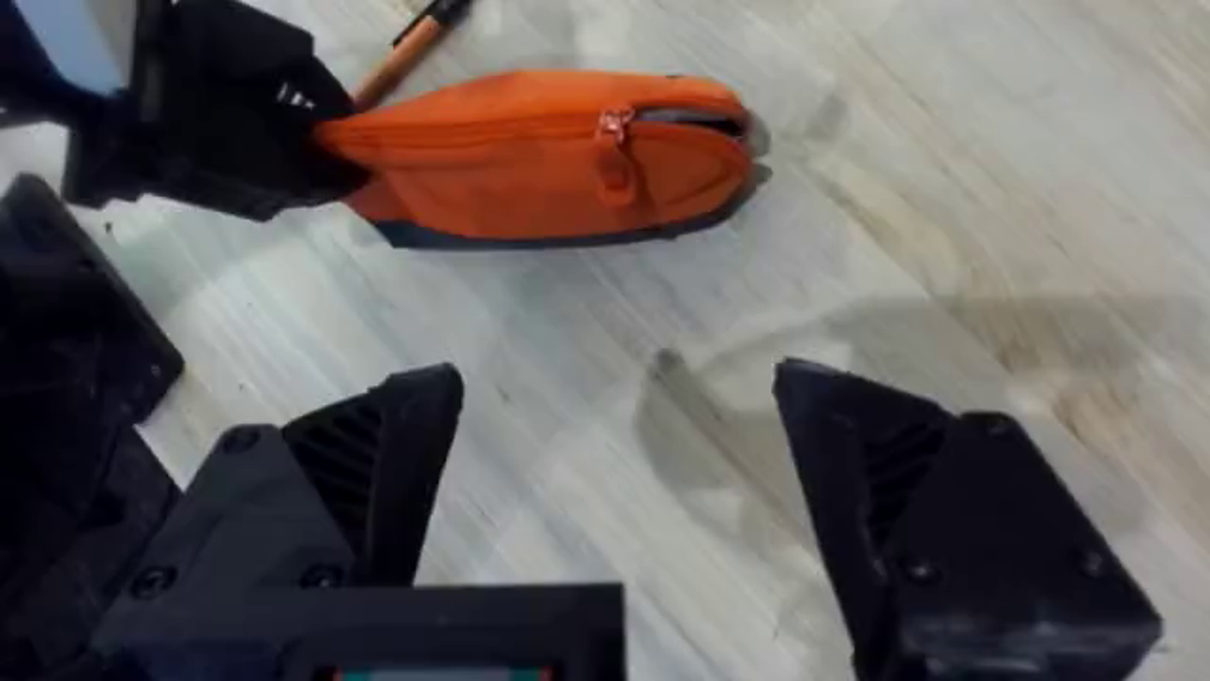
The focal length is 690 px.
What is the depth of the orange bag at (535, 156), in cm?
33.5
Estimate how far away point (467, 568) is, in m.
0.431
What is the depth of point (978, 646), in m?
0.096
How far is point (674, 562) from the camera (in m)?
0.393
